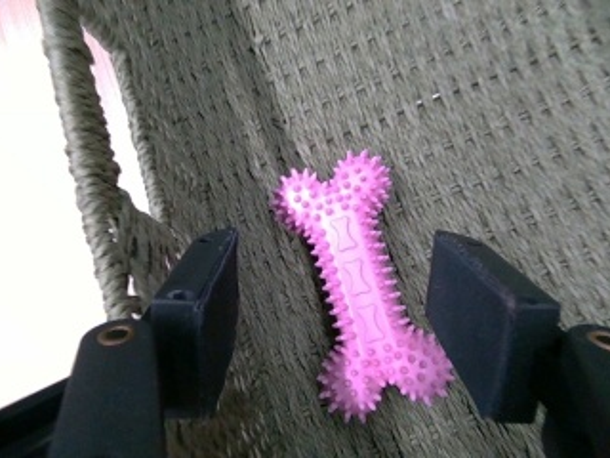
closer to camera: the spiky pink toy bone located at <357, 287> or the basket floor located at <557, 124>?
Answer:
spiky pink toy bone
Where along the depth axis is the spot at pixel <454, 249>, counting from the camera? In centimeters, please. Digits only.
Answer:
9.4
In this picture, how far from the camera is the spot at pixel <412, 54>? In centimeters, please. Digits only.
Answer:
22.9
Does the spot at pixel <176, 75> lie beyond 19 centimetres of the camera? Write 1 for yes and 0 for no.
Answer:
1
Compute the depth of the spot at pixel <551, 176> in camera coordinates. In centimeters, please. Digits only.
Answer:
20.8
For the spot at pixel <361, 268> and the spot at pixel <290, 334>, whose distance to the camera is larger?
Answer:
spot at pixel <290, 334>
So how far away from us is the spot at pixel <269, 109> in this picture? In centimeters, please. Digits only.
Answer:
23.4
Distance of the basket floor located at <557, 124> relative to the spiky pink toy bone located at <357, 287>? In centimeters, please. Digits only.
Answer:
13.5
